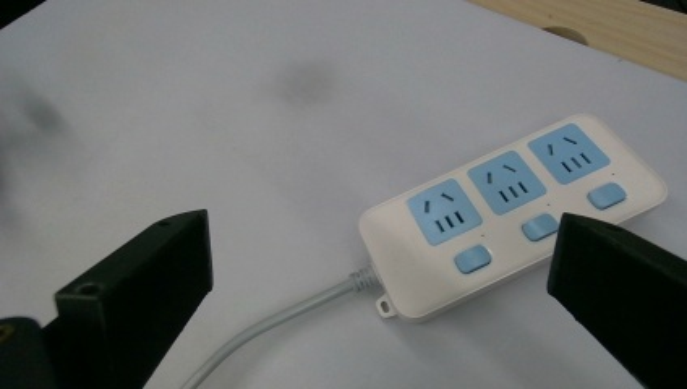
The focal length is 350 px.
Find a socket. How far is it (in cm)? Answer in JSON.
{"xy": [509, 185], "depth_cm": 20.8}
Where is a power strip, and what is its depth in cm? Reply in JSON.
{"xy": [456, 235], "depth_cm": 20.0}
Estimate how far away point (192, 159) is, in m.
0.300
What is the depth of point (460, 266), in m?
0.191
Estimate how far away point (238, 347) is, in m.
0.223
